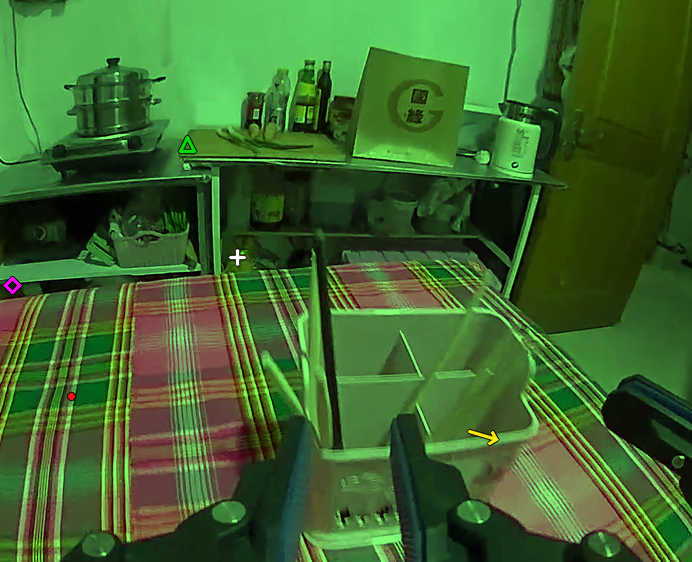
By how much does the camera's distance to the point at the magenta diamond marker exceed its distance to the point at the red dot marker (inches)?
That's about 28.8 in.
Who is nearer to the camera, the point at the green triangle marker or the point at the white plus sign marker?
The point at the green triangle marker is nearer the lens.
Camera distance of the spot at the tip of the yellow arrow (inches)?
About 9.3 in.
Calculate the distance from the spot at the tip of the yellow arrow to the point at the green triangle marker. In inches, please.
43.9 in or so.
